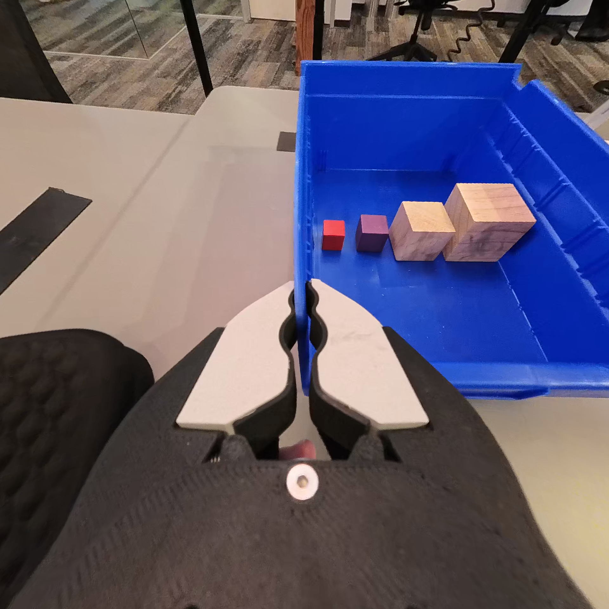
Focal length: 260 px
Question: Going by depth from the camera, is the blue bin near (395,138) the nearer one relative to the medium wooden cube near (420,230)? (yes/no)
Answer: No

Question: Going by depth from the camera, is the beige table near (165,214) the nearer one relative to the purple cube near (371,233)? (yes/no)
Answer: No

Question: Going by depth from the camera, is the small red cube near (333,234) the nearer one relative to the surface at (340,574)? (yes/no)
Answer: No

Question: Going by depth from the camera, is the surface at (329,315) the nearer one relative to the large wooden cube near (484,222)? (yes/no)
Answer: Yes

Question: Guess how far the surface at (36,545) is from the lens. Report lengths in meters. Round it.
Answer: 0.12 m

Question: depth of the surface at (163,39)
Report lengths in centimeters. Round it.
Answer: 252 cm

